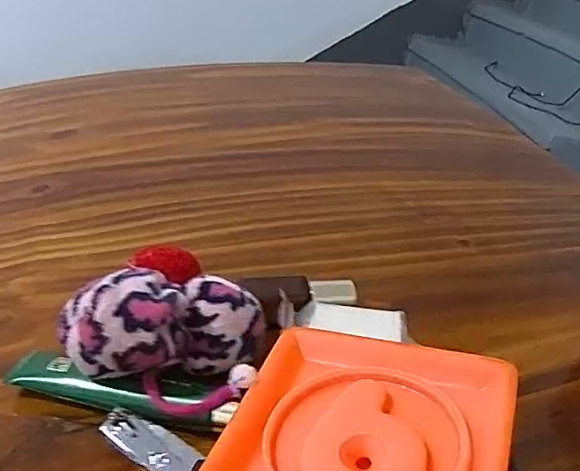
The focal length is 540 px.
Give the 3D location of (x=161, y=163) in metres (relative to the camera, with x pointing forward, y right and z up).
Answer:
(0.423, -0.103, 0.059)

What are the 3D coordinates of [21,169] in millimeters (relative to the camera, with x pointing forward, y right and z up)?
(416, -225, 62)

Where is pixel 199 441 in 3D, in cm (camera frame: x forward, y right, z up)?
(20.5, -3.8, -8.1)

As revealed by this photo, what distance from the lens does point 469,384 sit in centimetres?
9.6

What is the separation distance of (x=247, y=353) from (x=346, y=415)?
13.5cm

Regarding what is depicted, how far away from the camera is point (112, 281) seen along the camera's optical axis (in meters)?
0.194

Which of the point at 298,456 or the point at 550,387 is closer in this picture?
the point at 298,456

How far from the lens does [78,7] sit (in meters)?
1.570

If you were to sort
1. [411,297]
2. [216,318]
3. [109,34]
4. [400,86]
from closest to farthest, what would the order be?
[216,318] → [411,297] → [400,86] → [109,34]

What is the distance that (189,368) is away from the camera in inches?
8.57

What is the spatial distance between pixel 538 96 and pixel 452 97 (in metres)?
0.964

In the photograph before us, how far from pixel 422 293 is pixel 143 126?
320 millimetres

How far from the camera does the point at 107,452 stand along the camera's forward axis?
0.650 ft

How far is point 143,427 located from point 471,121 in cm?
51.0

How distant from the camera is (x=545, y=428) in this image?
0.714ft

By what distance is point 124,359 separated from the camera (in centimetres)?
18.9

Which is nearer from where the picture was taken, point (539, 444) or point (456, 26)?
point (539, 444)

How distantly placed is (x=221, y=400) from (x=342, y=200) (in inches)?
8.52

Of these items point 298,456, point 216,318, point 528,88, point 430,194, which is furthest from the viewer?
point 528,88

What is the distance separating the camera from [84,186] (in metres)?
0.388

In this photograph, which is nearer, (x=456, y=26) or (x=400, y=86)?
(x=400, y=86)

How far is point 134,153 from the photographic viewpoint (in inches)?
17.38

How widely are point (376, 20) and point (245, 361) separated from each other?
1829mm
